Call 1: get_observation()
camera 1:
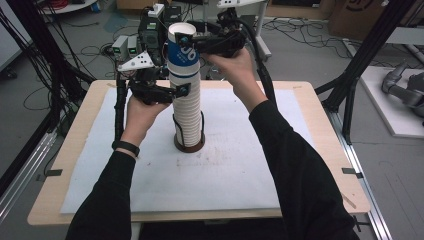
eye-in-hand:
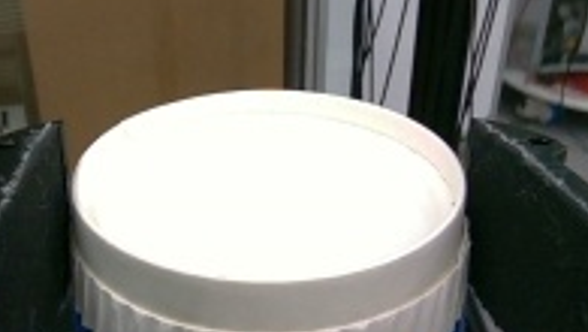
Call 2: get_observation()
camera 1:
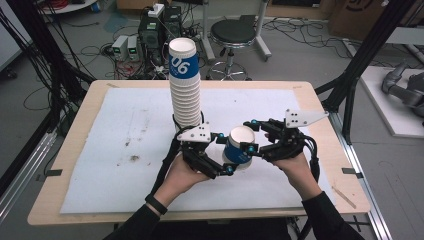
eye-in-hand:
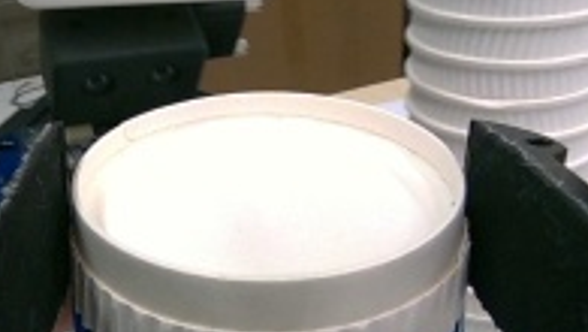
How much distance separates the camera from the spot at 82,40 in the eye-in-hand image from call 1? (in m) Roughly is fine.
1.7 m
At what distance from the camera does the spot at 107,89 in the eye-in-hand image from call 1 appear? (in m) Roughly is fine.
1.8 m
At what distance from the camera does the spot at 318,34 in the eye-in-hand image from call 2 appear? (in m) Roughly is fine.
2.1 m
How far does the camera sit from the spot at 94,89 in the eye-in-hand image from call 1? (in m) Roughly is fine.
1.8 m
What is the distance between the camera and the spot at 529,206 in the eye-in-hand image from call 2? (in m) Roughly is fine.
0.1 m
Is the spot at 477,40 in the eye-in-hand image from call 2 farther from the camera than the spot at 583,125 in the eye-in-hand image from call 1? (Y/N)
N
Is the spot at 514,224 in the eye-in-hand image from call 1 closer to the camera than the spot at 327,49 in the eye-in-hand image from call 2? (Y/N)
Y
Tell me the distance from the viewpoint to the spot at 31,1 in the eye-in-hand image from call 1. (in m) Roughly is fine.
1.7 m
